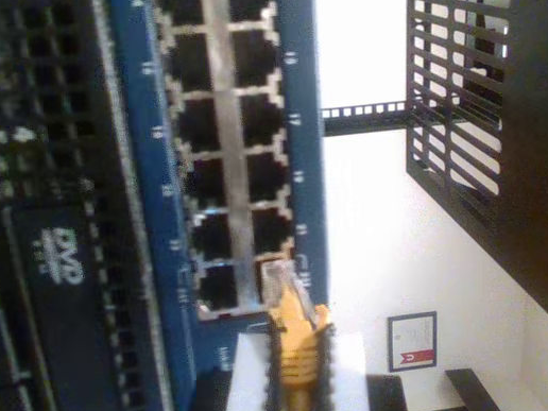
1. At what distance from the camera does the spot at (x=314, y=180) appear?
~0.156 meters
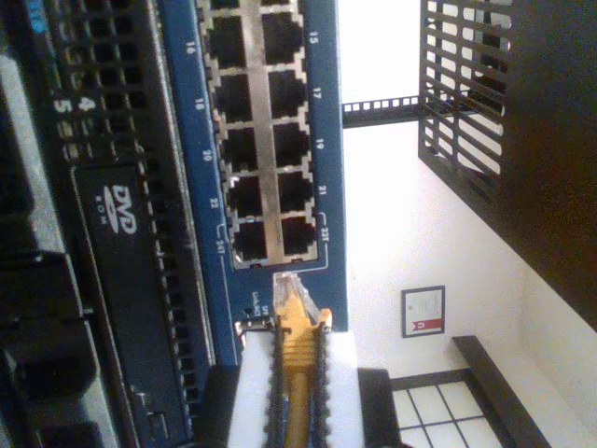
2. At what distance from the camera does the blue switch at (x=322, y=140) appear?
~0.158 meters
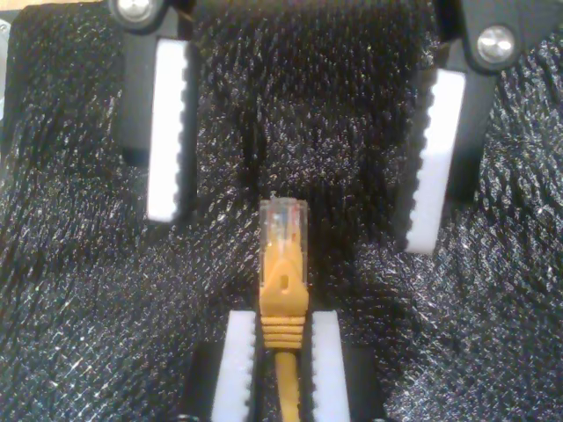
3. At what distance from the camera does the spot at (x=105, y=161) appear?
~0.401 meters
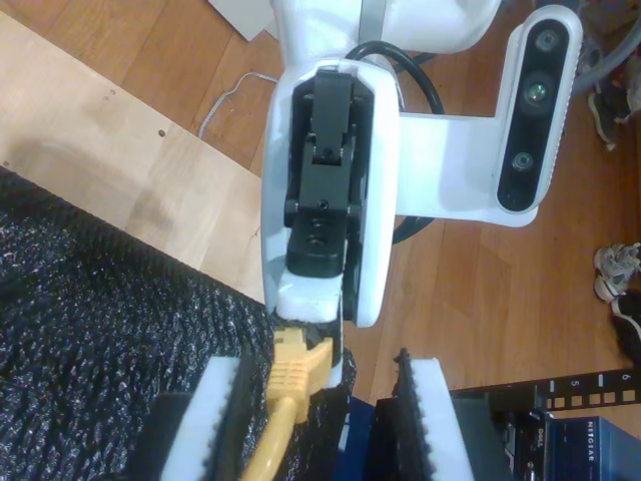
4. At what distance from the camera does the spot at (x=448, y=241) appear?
~2.155 meters
